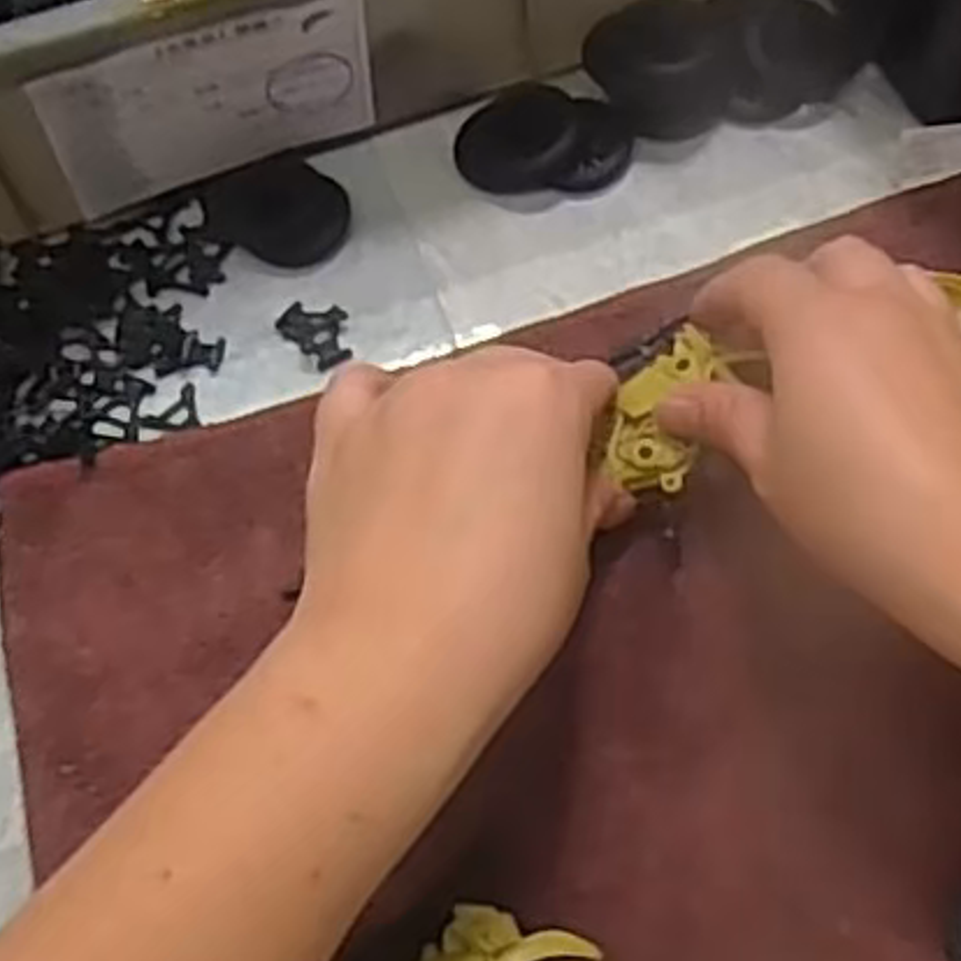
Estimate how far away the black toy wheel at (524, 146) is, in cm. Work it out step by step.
Opposite edges: (454, 139), (579, 139)
Real span ≈ 4.4 cm
Span in the image = 579 - 454 = 125 px
Focal length ≈ 1370 px
Depth = focal length × real span / span in the image = 1370 × 4.4 / 125 = 48.2 cm
